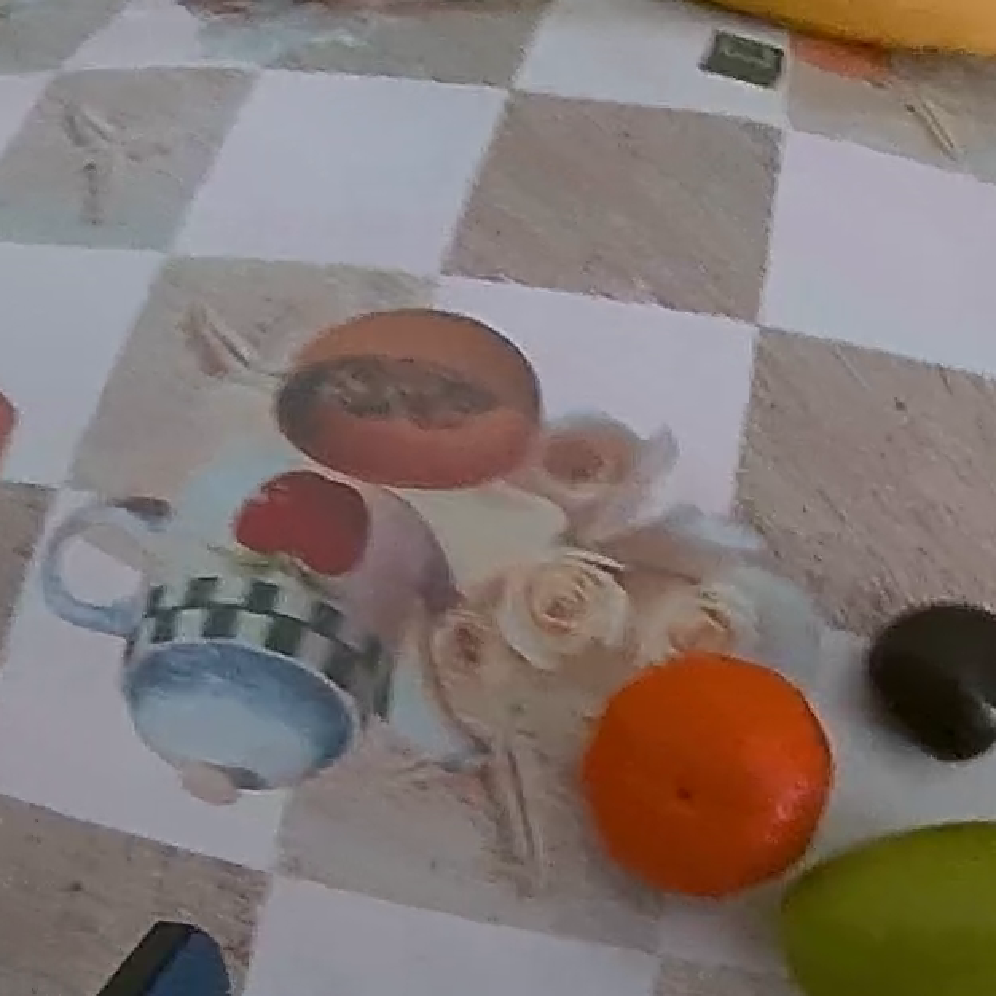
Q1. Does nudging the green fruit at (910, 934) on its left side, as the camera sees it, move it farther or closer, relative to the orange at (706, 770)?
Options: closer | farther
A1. farther

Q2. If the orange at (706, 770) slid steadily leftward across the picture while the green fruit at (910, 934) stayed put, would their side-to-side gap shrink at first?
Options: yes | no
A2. no

